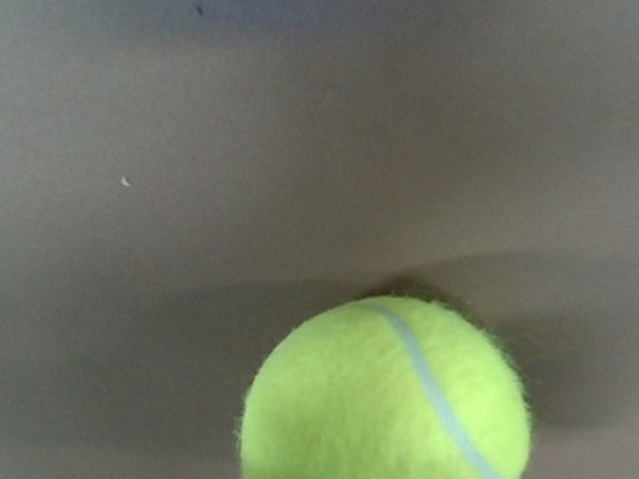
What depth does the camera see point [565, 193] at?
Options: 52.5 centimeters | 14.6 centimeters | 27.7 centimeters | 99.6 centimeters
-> 14.6 centimeters
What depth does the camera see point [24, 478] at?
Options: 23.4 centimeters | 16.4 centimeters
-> 23.4 centimeters
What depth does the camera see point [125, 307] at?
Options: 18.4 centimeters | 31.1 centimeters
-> 18.4 centimeters
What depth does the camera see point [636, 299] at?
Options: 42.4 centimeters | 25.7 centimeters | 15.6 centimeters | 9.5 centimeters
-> 15.6 centimeters
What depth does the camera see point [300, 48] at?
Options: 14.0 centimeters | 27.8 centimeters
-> 14.0 centimeters
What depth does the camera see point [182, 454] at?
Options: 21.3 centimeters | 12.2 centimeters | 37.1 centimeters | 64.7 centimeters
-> 21.3 centimeters
